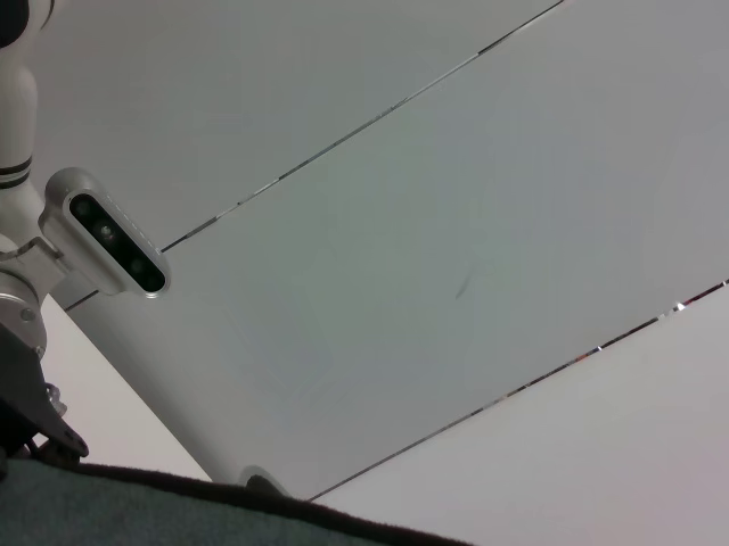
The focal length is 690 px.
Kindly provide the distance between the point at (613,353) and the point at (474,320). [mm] 189mm.
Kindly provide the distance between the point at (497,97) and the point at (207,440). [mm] 633mm.
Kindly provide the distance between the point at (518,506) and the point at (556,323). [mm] 244mm.
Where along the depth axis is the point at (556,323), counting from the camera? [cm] 93.7cm.
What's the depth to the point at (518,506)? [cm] 86.7cm.
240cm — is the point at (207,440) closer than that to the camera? Yes.
